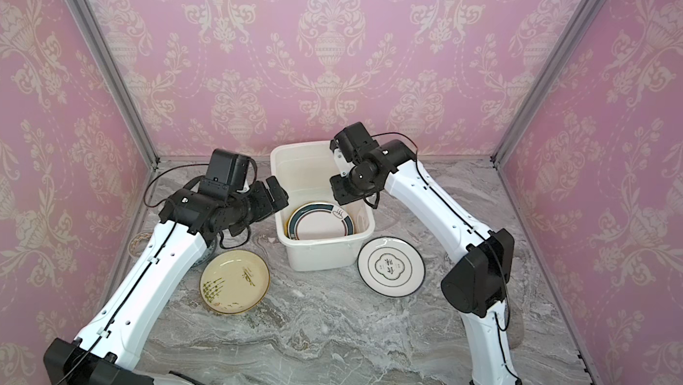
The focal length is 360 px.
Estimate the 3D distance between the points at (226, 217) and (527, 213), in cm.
100.2
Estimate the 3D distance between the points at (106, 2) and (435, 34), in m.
0.82
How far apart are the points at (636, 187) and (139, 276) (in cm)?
96.6
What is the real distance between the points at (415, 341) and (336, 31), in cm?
79.0
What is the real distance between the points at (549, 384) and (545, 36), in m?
0.84
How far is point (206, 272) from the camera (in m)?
0.94
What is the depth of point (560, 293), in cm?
98.1
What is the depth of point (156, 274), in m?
0.45
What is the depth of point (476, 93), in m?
1.07
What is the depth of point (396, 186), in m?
0.62
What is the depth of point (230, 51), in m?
0.98
